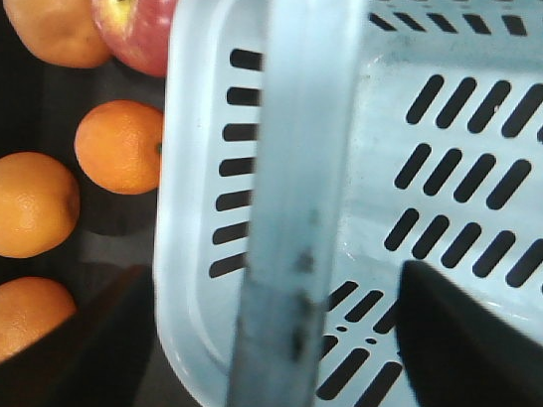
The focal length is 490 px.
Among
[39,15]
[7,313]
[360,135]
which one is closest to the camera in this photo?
[360,135]

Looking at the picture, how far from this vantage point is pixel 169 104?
19.2 centimetres

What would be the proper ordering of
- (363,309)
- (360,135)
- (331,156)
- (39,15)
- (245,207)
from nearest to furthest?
(331,156)
(245,207)
(363,309)
(360,135)
(39,15)

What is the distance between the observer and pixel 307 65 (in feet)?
0.249

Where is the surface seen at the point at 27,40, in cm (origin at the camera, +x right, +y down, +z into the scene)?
(-17.7, -11.9, 35.5)

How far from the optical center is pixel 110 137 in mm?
342

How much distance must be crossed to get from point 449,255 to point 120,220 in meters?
0.282

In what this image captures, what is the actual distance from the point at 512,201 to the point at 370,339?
10.5 cm

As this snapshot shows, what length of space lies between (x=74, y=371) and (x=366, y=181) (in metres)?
0.247

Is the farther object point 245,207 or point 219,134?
point 245,207

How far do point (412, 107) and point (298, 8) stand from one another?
0.225m

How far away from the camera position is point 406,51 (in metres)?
0.274

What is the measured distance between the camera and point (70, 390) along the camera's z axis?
0.072 m

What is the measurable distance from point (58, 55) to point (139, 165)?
0.106m

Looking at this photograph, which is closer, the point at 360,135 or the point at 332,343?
the point at 332,343

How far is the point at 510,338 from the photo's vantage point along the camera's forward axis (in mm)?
79

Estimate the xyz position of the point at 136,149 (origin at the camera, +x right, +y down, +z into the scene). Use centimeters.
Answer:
(-9.4, -3.8, 34.3)

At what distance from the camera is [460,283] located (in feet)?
0.923

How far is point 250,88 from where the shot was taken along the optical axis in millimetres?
214

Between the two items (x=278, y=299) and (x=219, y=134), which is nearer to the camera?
(x=278, y=299)

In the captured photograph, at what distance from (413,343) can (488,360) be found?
32 mm

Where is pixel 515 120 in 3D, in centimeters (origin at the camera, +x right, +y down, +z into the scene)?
(12.8, -4.4, 25.6)

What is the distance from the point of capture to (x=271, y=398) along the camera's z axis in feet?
0.268
